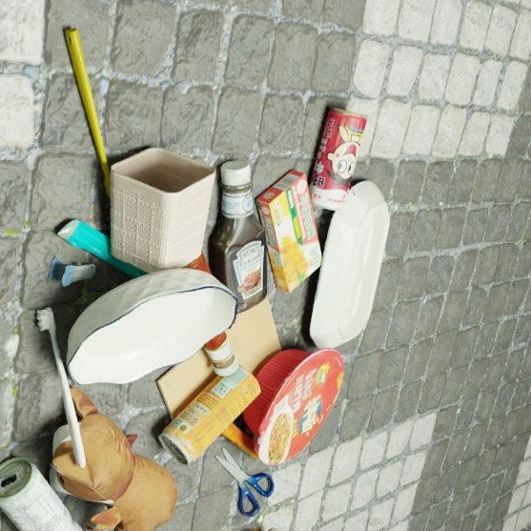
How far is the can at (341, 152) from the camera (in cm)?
119.3
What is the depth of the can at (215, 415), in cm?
116.6
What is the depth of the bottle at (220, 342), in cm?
110.7
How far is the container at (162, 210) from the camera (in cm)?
96.6
